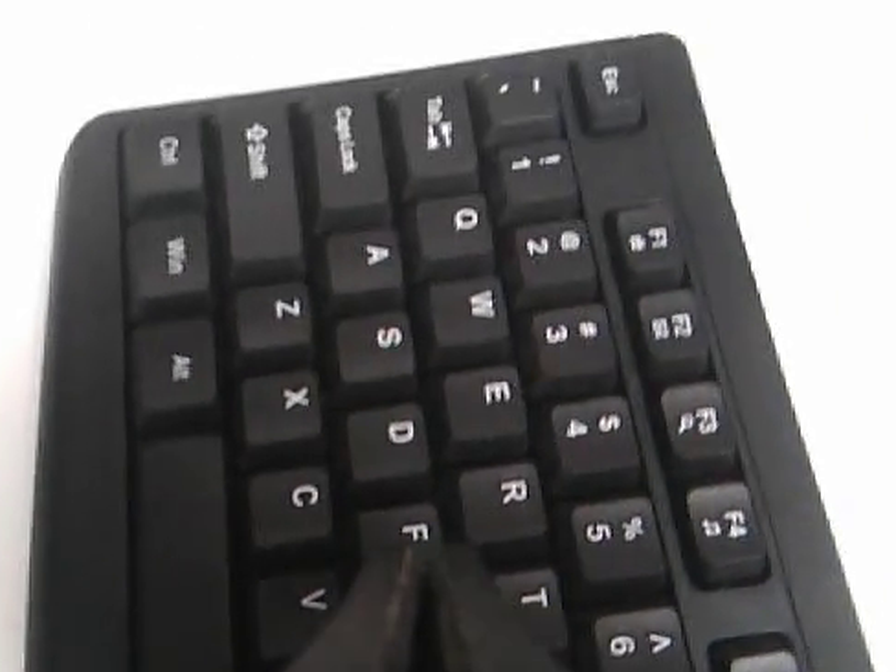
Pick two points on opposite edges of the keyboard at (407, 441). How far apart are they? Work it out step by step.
Actual span: about 14.5 cm
Edges: (42, 424), (806, 460)
Span in the image = sqrt((806 - 42)^2 + (460 - 424)^2) = 765 px
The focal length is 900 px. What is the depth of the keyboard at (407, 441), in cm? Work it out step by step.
Depth = focal length * actual span / span in the image = 900 * 14.5 / 765 = 17.1 cm
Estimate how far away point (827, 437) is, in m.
0.185
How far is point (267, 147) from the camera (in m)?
0.190
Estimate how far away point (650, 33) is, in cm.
20.6
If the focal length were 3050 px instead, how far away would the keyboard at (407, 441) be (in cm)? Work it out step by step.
Depth = focal length * actual span / span in the image = 3050 * 14.5 / 765 = 57.8 cm
